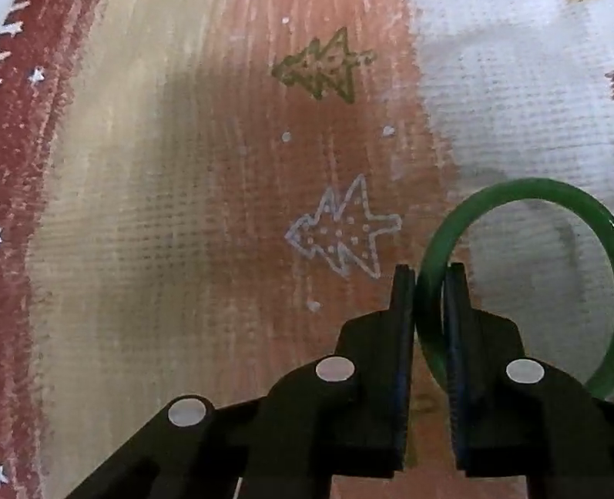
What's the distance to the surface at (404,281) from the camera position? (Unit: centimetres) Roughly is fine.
~11cm
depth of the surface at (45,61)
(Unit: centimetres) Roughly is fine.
~22cm
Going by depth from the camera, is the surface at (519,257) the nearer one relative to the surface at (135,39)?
yes
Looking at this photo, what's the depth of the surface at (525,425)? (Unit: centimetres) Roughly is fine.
~7cm
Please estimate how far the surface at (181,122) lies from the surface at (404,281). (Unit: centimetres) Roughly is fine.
~13cm
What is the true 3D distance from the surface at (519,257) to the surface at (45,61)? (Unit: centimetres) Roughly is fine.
~26cm
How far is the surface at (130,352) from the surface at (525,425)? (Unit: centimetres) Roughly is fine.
~15cm
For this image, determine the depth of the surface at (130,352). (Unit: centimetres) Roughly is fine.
~17cm
